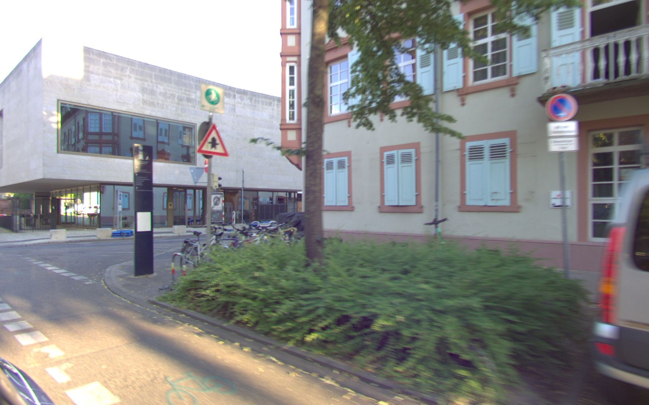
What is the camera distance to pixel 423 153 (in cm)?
1052

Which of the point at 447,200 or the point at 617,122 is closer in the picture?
the point at 617,122

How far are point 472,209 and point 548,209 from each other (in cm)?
170

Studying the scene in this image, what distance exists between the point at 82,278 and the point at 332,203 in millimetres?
7415

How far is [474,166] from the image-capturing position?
958 cm

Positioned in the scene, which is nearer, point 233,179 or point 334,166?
point 334,166

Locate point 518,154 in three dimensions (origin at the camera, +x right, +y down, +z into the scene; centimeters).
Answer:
(465, -112, 891)

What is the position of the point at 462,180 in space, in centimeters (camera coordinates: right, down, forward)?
(364, -57, 981)

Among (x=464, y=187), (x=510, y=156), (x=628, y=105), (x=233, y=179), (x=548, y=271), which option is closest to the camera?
(x=548, y=271)

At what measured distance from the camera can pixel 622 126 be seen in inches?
306

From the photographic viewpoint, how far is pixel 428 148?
1044cm

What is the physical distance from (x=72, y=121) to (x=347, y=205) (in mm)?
38690

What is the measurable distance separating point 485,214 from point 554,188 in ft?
5.32

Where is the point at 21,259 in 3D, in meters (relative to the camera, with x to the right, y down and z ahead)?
(-9.30, 1.70, 11.31)

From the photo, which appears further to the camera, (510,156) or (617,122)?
(510,156)

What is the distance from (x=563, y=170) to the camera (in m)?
8.30

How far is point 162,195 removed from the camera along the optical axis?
137 ft

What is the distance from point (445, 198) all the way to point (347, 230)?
3536 mm

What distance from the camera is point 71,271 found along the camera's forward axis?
9.27m

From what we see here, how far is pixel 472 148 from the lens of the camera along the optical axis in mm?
9645

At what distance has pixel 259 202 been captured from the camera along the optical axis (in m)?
53.9

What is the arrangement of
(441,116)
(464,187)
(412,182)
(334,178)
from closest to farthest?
(441,116) < (464,187) < (412,182) < (334,178)

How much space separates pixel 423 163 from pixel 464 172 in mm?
1213
